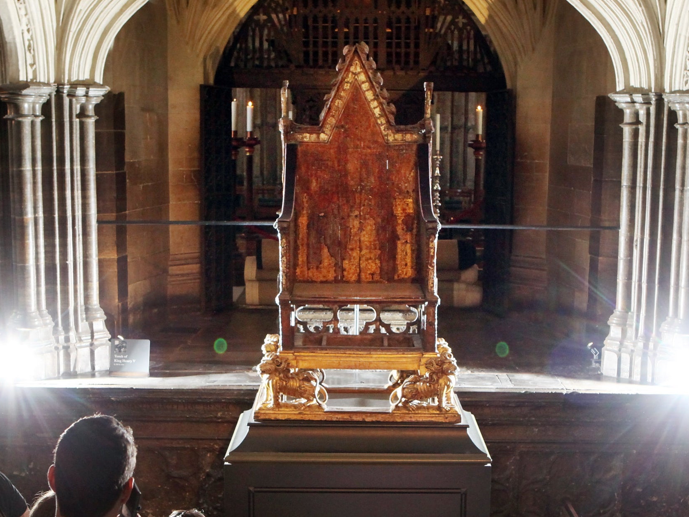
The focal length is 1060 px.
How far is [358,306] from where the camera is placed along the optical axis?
226 inches

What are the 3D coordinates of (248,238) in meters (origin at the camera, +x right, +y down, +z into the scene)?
(-1.17, -0.24, 12.87)

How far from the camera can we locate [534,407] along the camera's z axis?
264 inches

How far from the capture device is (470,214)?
10164 millimetres

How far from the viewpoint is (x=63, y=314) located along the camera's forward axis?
23.3ft

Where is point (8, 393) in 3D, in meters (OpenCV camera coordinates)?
(-2.16, 0.87, 6.84)

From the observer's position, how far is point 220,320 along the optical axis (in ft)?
30.4

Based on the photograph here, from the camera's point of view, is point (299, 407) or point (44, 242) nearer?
point (299, 407)

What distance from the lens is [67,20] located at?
6.87m

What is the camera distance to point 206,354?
7.87 metres

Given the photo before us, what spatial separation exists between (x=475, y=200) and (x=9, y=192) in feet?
16.0

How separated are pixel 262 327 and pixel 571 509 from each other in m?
3.65

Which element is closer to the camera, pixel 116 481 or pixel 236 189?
pixel 116 481

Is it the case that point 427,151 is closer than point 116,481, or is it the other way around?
point 116,481

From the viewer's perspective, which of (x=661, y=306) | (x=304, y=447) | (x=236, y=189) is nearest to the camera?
(x=304, y=447)

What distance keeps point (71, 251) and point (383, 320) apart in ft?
8.14

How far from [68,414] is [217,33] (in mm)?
4083

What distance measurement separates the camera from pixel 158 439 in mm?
6853

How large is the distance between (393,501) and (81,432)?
3.25 m

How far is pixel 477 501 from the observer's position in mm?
5279

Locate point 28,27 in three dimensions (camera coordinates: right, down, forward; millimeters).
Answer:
(-1969, -1442, 6710)

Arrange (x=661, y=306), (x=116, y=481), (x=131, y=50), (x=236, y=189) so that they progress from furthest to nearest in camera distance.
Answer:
(x=236, y=189) → (x=131, y=50) → (x=661, y=306) → (x=116, y=481)

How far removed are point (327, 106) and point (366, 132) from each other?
0.86ft
